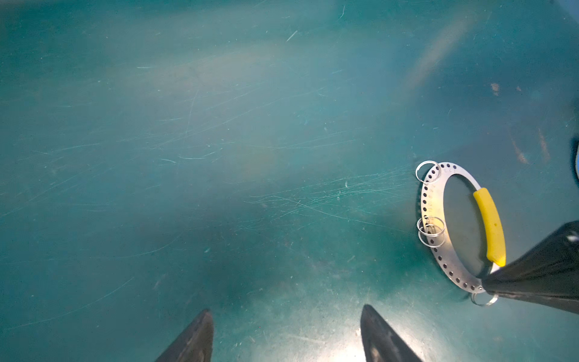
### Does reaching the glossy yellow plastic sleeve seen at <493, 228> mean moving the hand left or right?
right

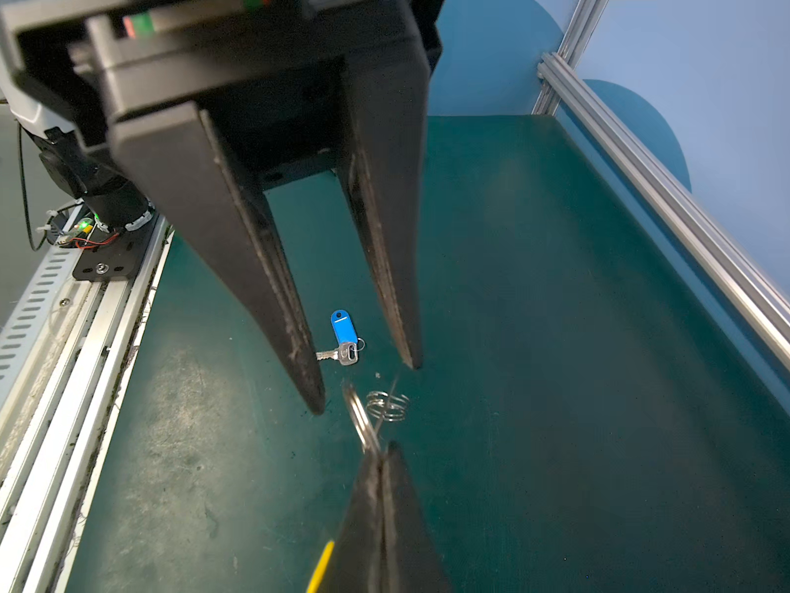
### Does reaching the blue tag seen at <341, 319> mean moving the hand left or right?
left

